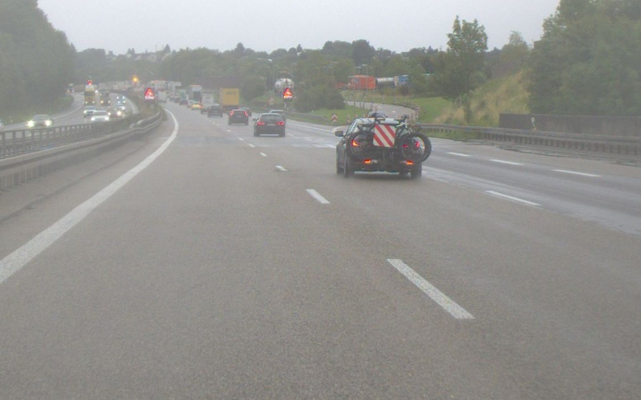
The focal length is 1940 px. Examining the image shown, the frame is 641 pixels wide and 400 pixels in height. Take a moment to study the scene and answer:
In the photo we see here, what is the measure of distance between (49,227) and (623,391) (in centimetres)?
1666

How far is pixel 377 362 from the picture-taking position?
1248 cm

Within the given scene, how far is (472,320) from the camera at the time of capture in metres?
15.2

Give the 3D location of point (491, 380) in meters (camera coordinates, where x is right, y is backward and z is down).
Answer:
(1.01, -11.64, 1.07)

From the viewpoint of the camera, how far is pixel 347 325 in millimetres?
14677

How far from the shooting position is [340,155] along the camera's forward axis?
44.0 m

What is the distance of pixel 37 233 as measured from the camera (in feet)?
83.9

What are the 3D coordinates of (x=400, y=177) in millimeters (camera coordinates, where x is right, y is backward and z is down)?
(1805, -43913, -511)

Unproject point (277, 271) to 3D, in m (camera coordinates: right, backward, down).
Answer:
(-0.43, -19.63, 0.72)

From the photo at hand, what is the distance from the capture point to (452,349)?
1317cm

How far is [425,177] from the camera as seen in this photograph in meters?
44.1

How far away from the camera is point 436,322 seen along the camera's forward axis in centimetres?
1511

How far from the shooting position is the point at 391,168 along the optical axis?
43704mm
